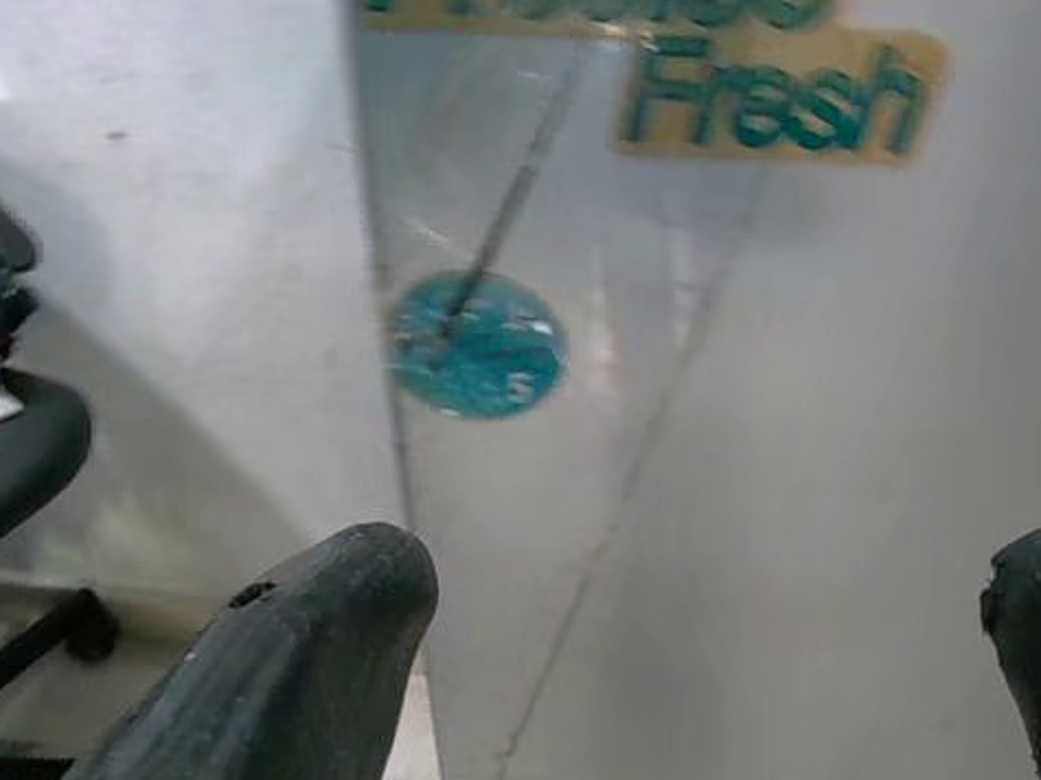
What's the range from the camera to the round teal sticker at (481, 342)? I need it in cm. Answer in a sentence. The depth is 36.8 cm.
How far should the jaws open to grab the round teal sticker at (481, 342)? I need it in cm. Tell me briefly. Somewhere near 7.2 cm.
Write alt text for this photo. Dark gripper fingers in front of a pale grey surface with a round teal sticker and the word "Fresh".
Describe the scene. Dark gripper fingers reach toward a smooth, pale grey surface. A round teal sticker is on it, with teal lettering on a tan background near the top that includes the word "Fresh". A thin dark line slants down to the sticker, and the image is somewhat blurry.
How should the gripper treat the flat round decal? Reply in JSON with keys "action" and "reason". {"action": "Leave it in place and avoid scraping it", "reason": "It looks stuck flat to the surface, so there is nothing to grip"}
